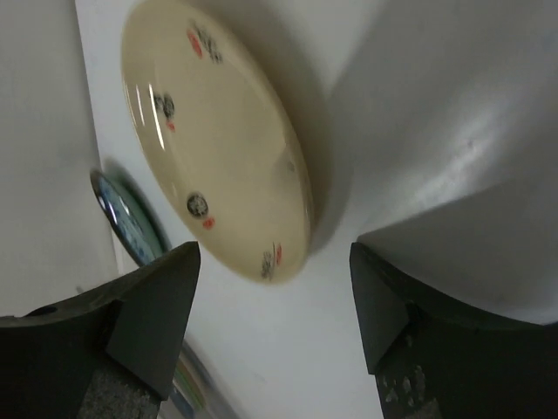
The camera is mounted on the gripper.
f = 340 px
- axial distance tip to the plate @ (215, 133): 0.07 metres
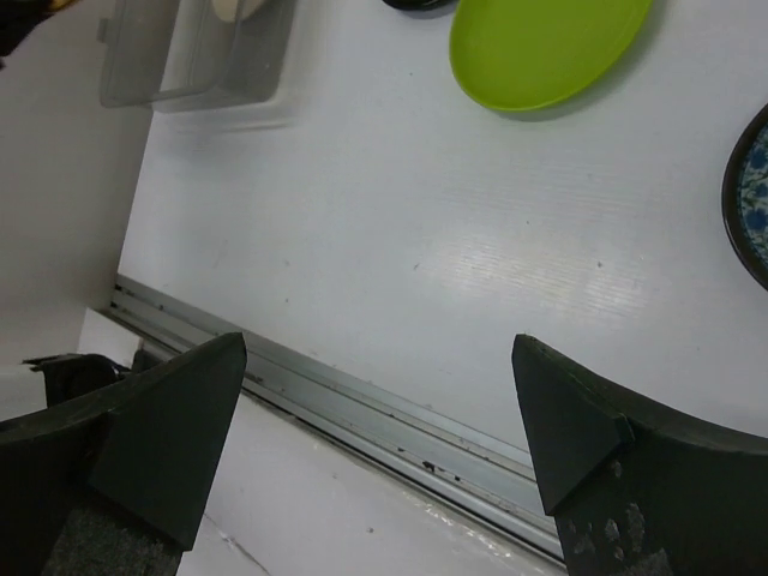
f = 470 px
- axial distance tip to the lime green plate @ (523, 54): 0.29 metres
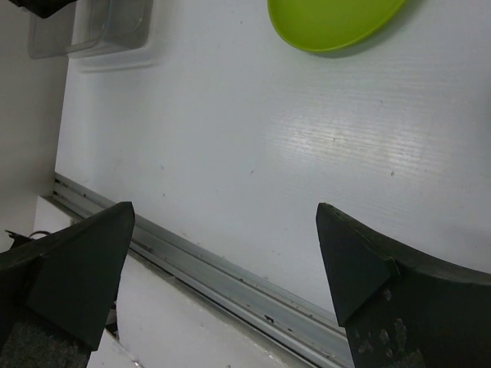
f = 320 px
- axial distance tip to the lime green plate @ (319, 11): 0.24 metres
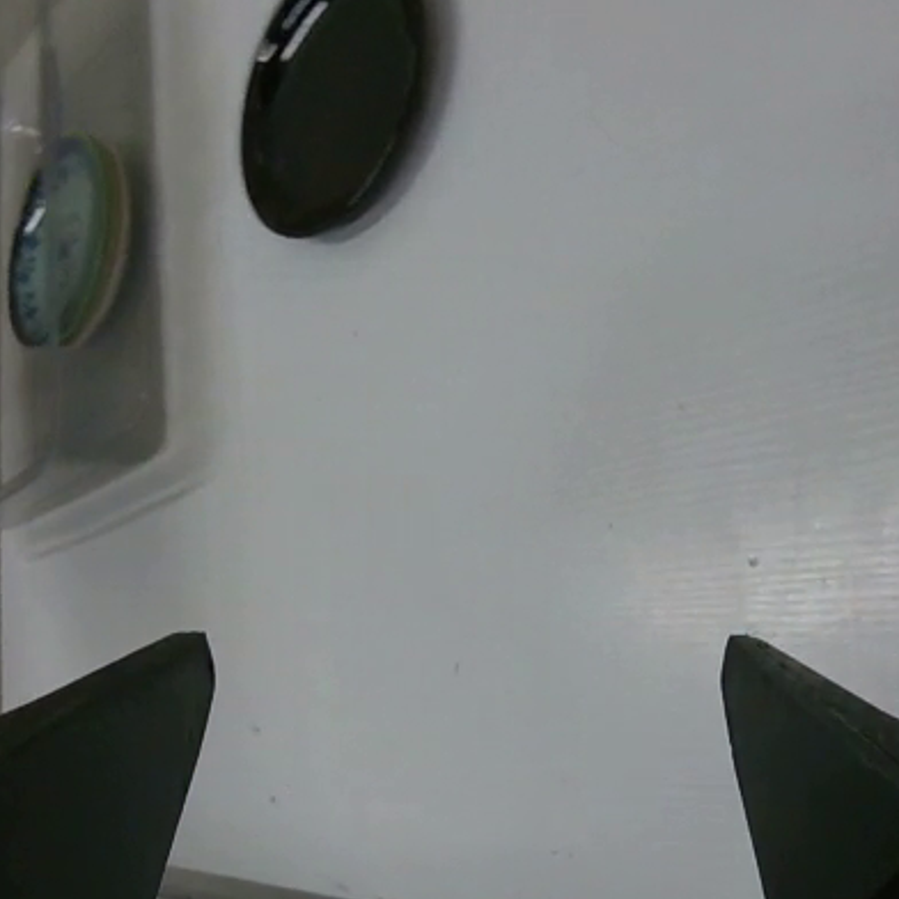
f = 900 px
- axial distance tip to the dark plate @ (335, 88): 0.40 metres
